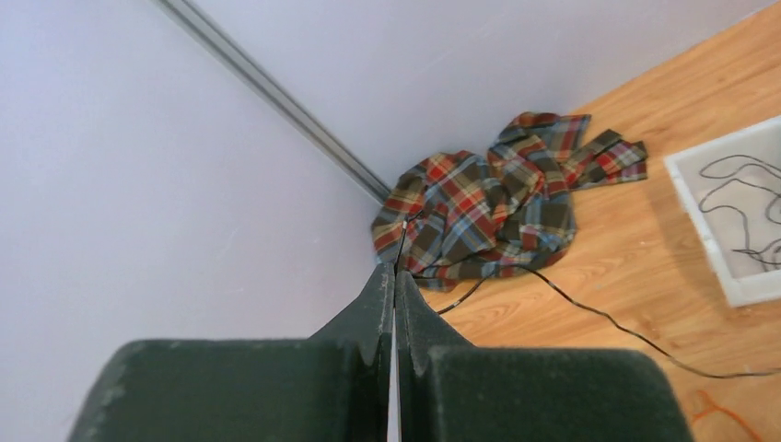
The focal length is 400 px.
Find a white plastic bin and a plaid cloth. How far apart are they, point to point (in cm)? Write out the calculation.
White plastic bin: at (750, 278), depth ≈ 39.9 cm
Plaid cloth: at (492, 198), depth ≈ 67.9 cm
Offset in the image plane ≈ 22.0 cm
Depth offset = 67.9 - 39.9 = 28.0 cm
Total distance = sqrt(offset in the image plane^2 + depth offset^2) = sqrt(22.0^2 + 28.0^2) = 35.6 cm
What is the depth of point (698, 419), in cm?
40.1
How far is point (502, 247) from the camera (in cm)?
64.0
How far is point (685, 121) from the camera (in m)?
0.58
